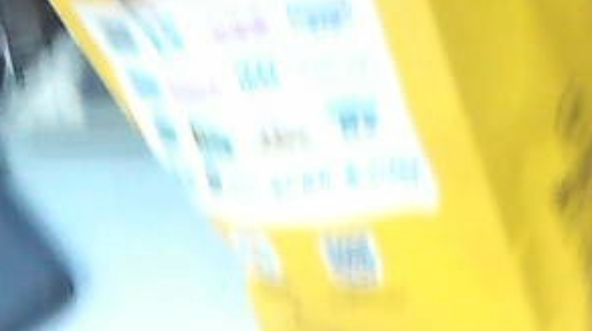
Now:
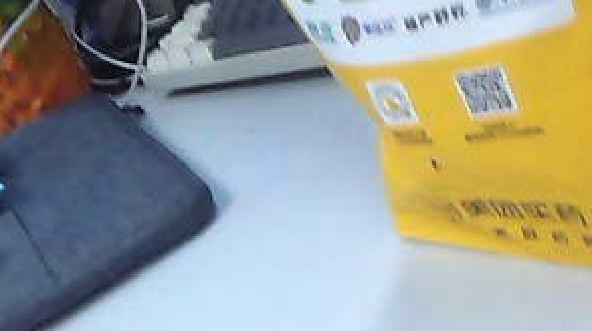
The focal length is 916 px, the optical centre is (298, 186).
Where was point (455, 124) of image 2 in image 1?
[319, 281]
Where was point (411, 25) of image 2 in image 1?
[276, 185]
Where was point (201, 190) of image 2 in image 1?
[57, 275]
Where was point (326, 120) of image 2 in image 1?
hidden
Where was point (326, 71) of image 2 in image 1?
hidden
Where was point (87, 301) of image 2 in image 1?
out of view
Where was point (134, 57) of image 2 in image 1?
out of view
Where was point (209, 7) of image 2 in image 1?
hidden
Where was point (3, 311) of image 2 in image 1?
out of view
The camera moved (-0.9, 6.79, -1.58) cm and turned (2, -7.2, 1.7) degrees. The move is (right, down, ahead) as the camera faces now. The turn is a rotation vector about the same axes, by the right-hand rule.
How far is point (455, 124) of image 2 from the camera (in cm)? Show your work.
In image 1: (319, 281)
Lens distortion: small
Without the rotation = (319, 281) rotated by (-2, 7.2, -1.7) degrees = (439, 312)
Parallax in y = 312 - 124 = 188 px
Pixels from centre = 312 - 186 = 126 px
Depth = (focal length * move down - pixels from centre * move ahead) / parallax = (916 * 6.79 - 126 * (-1.58)) / 188 = (6219.64 - (-199.08)) / 188 = 6418.72 / 188 = 34.1 cm
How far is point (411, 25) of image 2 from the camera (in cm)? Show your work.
In image 1: (276, 185)
Lens distortion: small
Without the rotation = (276, 185) rotated by (-2, 7.2, -1.7) degrees = (392, 216)
Parallax in y = 216 - 25 = 191 px
Pixels from centre = 216 - 186 = 30 px
Depth = (focal length * move down - pixels from centre * move ahead) / parallax = (916 * 6.79 - 30 * (-1.58)) / 191 = (6219.64 - (-47.4)) / 191 = 6267.04 / 191 = 32.8 cm
